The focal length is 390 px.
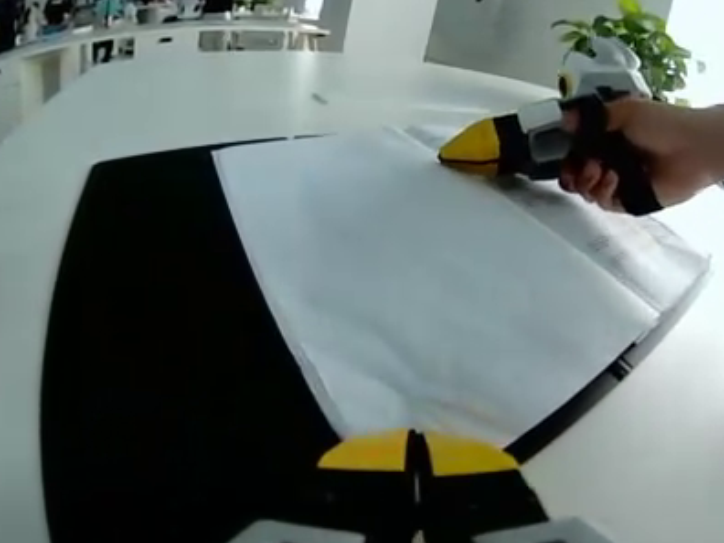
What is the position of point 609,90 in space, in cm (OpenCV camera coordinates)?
(18.9, -14.2, 23.0)

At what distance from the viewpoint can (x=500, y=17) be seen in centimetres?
264.3

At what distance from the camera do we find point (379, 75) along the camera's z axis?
70.1 cm

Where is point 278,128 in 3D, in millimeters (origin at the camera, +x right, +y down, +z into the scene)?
(-87, -142, 364)

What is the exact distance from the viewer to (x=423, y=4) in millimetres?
2471

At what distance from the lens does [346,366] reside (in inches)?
5.78

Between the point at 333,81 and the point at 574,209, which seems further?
the point at 333,81

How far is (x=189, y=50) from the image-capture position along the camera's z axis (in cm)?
181.6

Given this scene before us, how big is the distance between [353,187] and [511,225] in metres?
0.110

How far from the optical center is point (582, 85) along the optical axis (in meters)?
0.245

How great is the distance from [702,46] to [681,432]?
2721 millimetres

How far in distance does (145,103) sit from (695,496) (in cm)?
62.0

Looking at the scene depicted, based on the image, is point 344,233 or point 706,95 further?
point 706,95

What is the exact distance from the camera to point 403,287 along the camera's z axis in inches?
7.32

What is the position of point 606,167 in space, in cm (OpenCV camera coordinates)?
(17.9, -7.7, 23.6)

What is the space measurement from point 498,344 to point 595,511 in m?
0.085

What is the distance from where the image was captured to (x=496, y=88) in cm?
86.8

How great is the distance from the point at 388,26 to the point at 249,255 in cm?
296.3

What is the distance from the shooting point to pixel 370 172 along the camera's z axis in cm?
28.3

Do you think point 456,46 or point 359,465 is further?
point 456,46

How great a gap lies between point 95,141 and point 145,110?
105mm

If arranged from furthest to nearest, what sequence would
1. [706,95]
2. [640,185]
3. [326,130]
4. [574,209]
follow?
[706,95], [326,130], [574,209], [640,185]

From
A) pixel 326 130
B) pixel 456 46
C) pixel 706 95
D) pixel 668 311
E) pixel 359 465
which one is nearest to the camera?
pixel 359 465
